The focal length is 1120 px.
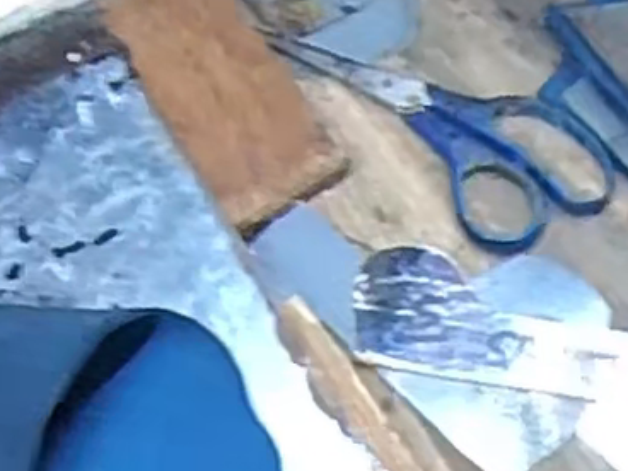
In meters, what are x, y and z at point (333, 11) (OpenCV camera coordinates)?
(0.009, -0.108, 0.540)

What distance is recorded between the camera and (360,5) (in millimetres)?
543

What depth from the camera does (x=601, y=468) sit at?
1.439 feet

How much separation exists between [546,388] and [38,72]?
262 millimetres

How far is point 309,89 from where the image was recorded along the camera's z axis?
0.52m

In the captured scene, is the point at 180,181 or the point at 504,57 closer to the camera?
the point at 180,181

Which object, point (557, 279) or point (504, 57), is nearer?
point (557, 279)

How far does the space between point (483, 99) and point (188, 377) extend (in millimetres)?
189

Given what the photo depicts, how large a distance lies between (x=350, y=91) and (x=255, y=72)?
0.153ft

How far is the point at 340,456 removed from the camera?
418mm

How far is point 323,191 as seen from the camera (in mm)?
495

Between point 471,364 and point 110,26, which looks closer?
point 471,364

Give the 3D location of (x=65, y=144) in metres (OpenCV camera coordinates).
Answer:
(-0.109, -0.040, 0.490)

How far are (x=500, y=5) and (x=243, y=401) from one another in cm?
23.8

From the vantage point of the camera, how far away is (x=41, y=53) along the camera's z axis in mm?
510

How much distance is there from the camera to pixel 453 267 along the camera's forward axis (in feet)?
1.56

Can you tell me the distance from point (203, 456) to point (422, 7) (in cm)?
24.9

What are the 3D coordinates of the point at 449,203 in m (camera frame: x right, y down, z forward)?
(0.059, -0.014, 0.493)

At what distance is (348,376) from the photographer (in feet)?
1.44

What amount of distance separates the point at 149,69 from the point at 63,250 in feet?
0.30

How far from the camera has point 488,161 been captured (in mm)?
496
